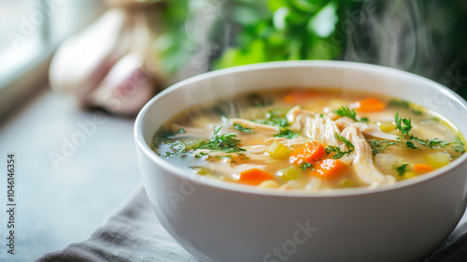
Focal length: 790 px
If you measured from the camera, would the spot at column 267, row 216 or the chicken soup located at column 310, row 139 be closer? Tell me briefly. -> The spot at column 267, row 216, by the look of it.
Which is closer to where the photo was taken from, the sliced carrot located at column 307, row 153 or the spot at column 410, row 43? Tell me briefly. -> Pretty sure it's the sliced carrot located at column 307, row 153.
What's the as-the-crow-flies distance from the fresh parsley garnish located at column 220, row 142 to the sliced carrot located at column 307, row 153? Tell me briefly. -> That's roughly 5.0 cm.
